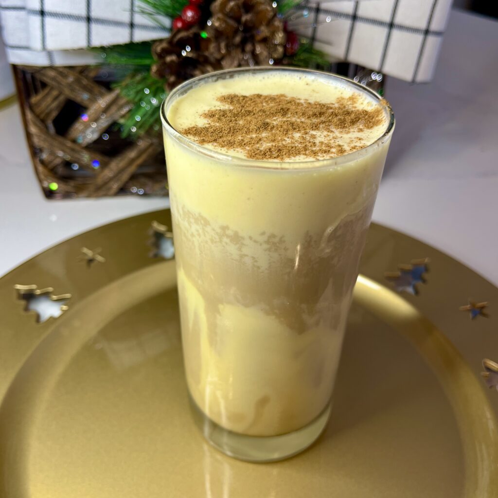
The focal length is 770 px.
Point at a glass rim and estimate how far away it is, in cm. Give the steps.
Position in the image: (277, 163)
Endpoints: (162, 121), (393, 127)
Size in the image = √((393 − 162)² + (127 − 121)²) = 231 px
Physical size ≈ 7.2 cm
Distance = focal length × physical size / size in the image = 770 × 7.2 / 231 = 24.0 cm
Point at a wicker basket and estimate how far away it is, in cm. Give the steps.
Position in the image: (85, 136)
Endpoints: (14, 67), (165, 194)
Size in the image = √((165 − 14)² + (194 − 67)²) = 197 px
Physical size ≈ 10.0 cm
Distance = focal length × physical size / size in the image = 770 × 10.0 / 197 = 39.1 cm
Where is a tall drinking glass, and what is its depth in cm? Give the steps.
Position in the image: (266, 276)
Endpoints: (254, 459), (277, 67)
Size in the image = √((277 − 254)² + (459 − 67)²) = 393 px
Physical size ≈ 13.4 cm
Distance = focal length × physical size / size in the image = 770 × 13.4 / 393 = 26.3 cm
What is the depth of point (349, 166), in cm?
24.0
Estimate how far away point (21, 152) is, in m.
0.444
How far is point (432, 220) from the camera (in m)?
0.407
